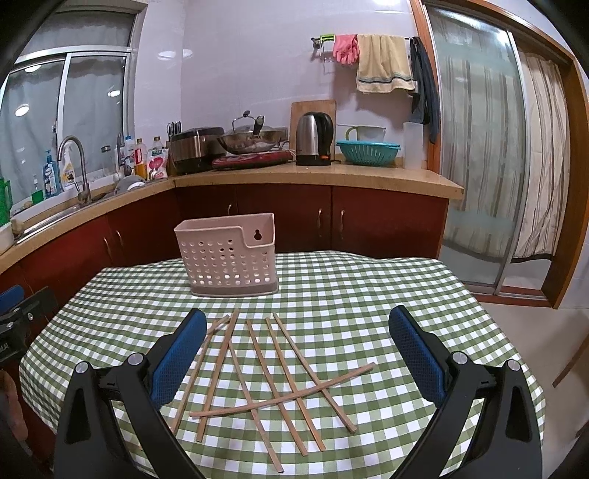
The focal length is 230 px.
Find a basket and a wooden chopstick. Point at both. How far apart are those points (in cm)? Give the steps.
Basket: pixel (228, 253), depth ≈ 38.7 cm
Wooden chopstick: pixel (275, 340), depth ≈ 32.3 cm
Gap in the image plane ≈ 15.7 cm
Depth gap = 38.7 - 32.3 = 6.4 cm
Total distance = sqrt(gap in the image plane^2 + depth gap^2) = sqrt(15.7^2 + 6.4^2) = 17.0 cm
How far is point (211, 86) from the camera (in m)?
1.20
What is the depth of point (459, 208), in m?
1.19
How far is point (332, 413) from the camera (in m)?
0.21
